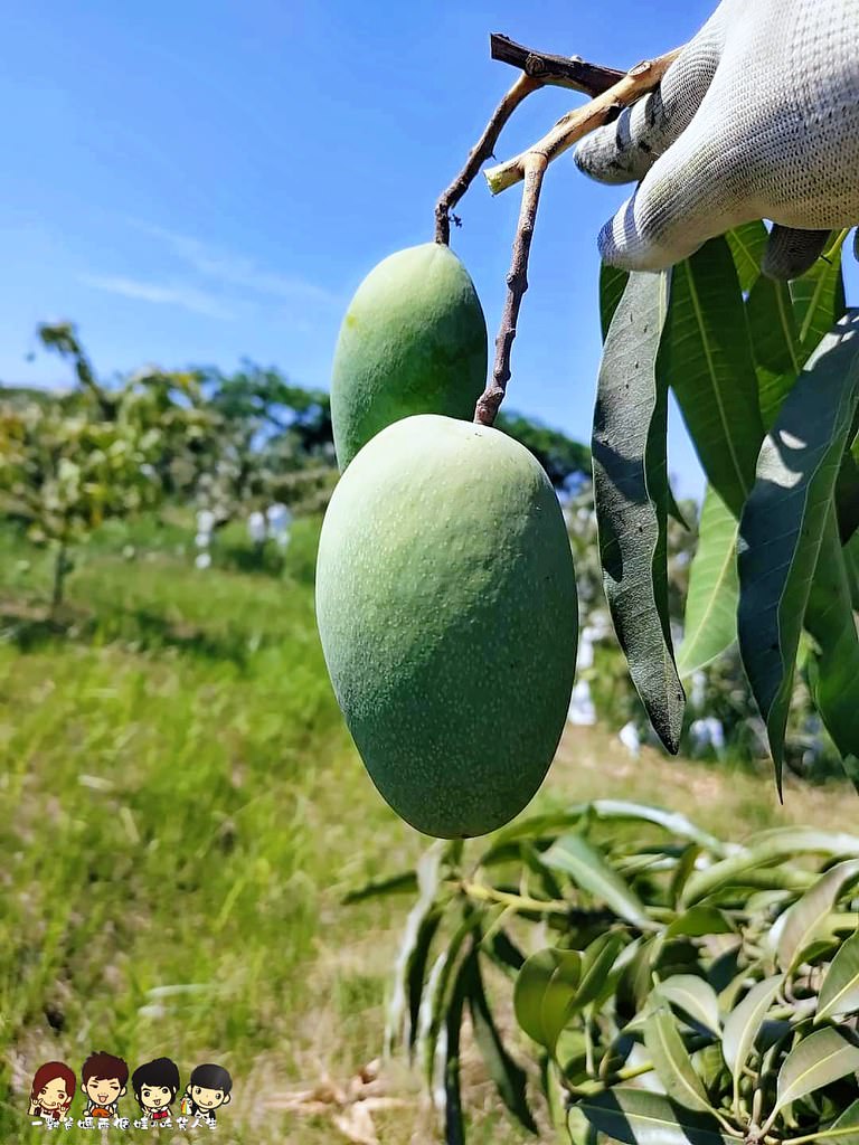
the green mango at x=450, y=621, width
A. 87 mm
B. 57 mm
A
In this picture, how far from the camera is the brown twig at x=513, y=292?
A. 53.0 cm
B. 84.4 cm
A
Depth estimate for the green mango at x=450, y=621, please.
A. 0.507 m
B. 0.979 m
A
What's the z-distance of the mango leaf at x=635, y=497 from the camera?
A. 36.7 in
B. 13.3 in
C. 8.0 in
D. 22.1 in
D
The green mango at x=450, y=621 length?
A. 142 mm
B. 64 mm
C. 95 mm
A
